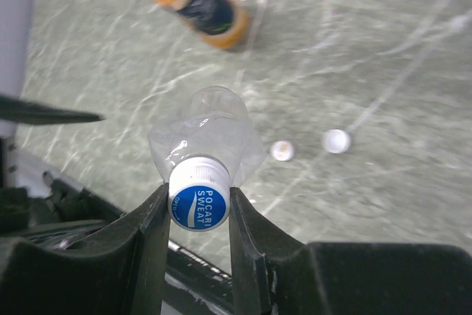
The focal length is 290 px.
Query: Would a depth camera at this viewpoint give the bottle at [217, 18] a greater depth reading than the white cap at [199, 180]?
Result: yes
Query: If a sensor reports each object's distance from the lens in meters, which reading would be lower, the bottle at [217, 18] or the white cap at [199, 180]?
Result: the white cap
